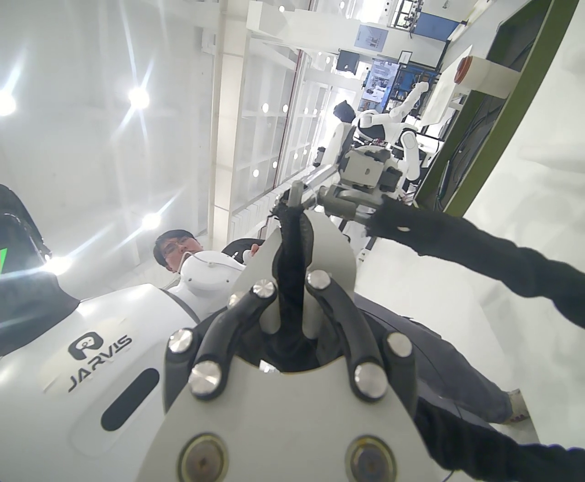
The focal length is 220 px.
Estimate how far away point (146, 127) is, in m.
3.73
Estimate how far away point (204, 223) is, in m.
5.67
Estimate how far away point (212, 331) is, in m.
0.07
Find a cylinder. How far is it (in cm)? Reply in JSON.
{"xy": [478, 74], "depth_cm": 53.7}
